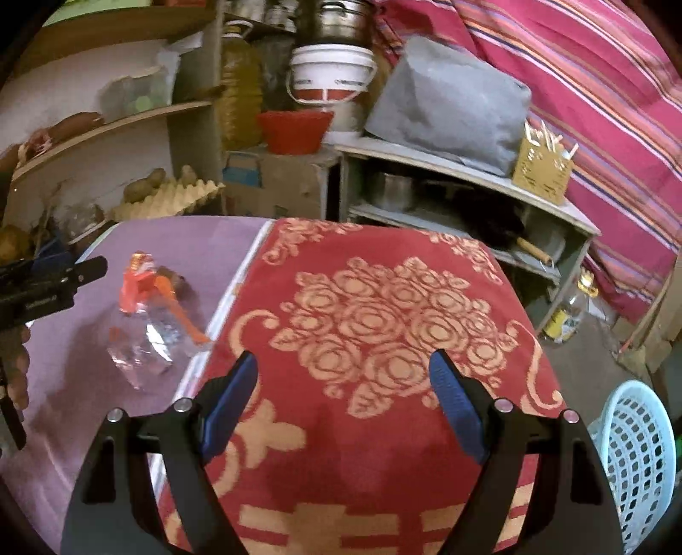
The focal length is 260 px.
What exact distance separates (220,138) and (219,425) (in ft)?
2.554

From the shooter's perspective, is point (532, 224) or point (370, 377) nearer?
point (370, 377)

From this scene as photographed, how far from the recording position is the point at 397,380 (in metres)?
0.196

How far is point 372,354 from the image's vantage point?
0.215m

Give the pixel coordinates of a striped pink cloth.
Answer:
(596, 86)

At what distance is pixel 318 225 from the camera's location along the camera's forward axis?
361mm

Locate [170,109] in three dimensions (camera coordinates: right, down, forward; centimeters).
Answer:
(-41.7, -41.4, 43.0)

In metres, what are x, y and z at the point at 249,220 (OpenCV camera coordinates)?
(-0.137, -0.088, 0.365)

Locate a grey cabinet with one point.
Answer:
(469, 192)

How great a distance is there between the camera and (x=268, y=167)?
2.067ft

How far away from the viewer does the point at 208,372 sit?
0.186m

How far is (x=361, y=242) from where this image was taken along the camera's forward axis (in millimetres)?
349

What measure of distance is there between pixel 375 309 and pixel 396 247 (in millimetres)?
122

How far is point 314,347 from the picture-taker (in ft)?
0.715

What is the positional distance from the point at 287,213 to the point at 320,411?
0.578 metres

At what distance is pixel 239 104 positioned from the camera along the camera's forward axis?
0.674 meters

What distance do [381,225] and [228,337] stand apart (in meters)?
0.645

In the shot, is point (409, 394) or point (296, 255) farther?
point (296, 255)
